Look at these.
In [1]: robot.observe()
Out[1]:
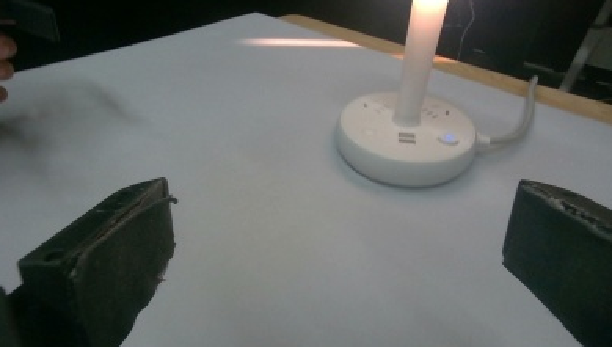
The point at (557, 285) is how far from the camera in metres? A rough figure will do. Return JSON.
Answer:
{"value_m": 0.07}
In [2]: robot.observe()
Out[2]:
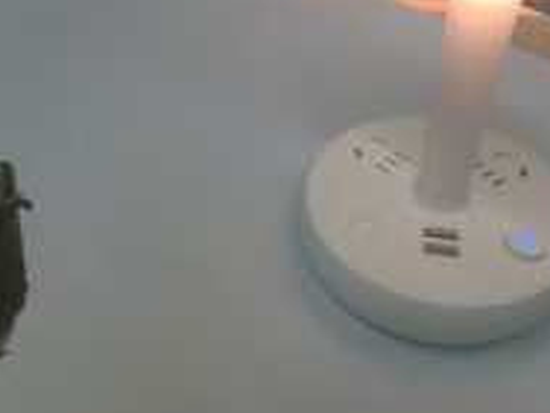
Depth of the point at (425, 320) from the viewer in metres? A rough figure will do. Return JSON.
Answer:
{"value_m": 0.24}
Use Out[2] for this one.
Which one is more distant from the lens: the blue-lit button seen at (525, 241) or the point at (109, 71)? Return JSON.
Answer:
{"value": "point at (109, 71)"}
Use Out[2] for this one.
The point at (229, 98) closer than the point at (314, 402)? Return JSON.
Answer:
{"value": false}
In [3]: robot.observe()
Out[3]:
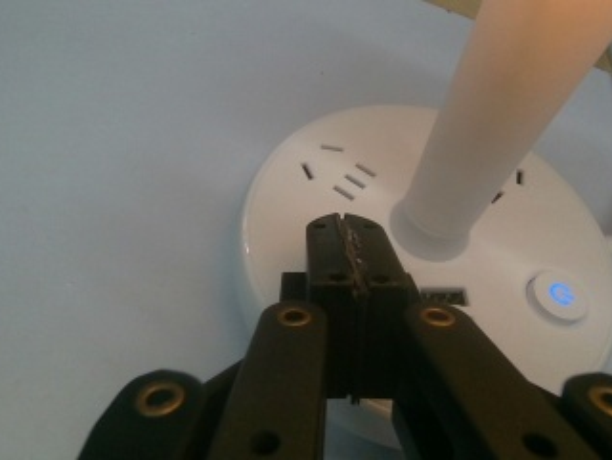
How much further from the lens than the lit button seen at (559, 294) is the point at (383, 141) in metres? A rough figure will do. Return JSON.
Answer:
{"value_m": 0.03}
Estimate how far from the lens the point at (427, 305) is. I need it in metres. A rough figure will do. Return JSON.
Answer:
{"value_m": 0.08}
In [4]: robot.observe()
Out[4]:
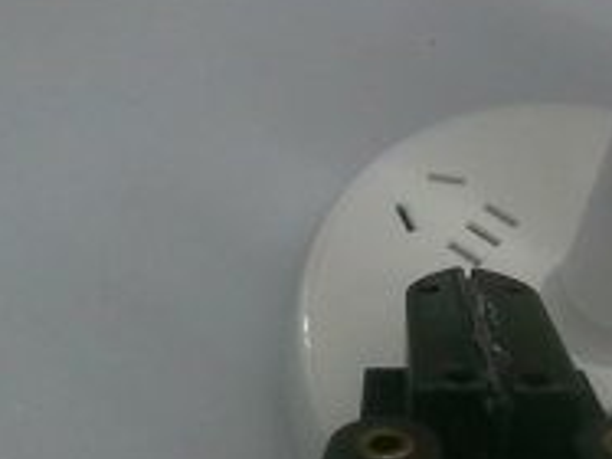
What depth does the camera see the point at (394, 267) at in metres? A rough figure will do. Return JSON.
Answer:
{"value_m": 0.14}
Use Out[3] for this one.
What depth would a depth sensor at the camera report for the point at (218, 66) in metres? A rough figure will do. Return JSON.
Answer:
{"value_m": 0.21}
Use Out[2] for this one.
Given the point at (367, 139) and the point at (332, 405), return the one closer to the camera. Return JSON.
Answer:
{"value": "point at (332, 405)"}
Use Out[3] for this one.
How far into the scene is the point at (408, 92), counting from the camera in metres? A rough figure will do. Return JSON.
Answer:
{"value_m": 0.21}
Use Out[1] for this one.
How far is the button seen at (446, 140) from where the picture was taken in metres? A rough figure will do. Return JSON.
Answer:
{"value_m": 0.27}
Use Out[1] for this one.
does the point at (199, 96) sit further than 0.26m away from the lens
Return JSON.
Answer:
{"value": true}
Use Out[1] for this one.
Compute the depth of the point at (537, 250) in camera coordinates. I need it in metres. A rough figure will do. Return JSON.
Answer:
{"value_m": 0.08}
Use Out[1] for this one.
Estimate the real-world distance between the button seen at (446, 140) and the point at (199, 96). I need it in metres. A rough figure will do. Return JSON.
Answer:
{"value_m": 0.27}
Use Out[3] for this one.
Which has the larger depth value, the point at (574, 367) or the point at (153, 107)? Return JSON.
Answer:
{"value": "point at (153, 107)"}
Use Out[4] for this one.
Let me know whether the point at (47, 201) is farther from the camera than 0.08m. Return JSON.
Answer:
{"value": true}
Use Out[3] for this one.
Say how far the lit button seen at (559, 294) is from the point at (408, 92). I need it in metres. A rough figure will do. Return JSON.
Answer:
{"value_m": 0.13}
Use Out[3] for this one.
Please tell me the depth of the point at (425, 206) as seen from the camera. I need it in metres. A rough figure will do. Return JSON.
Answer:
{"value_m": 0.11}
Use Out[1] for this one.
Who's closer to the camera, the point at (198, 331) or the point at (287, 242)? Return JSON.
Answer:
{"value": "point at (198, 331)"}
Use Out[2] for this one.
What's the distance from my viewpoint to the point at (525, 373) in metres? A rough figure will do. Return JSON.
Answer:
{"value_m": 0.25}
